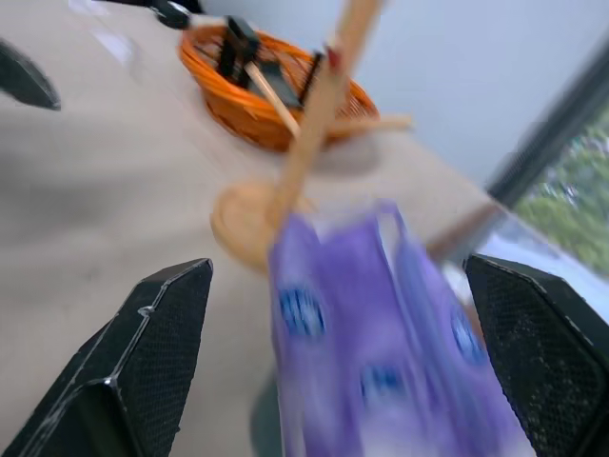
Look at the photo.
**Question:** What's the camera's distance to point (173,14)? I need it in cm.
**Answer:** 60.7 centimeters.

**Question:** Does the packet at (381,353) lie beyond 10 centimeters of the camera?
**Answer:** Yep.

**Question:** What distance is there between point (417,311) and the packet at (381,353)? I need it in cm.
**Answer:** 2.7 centimeters.

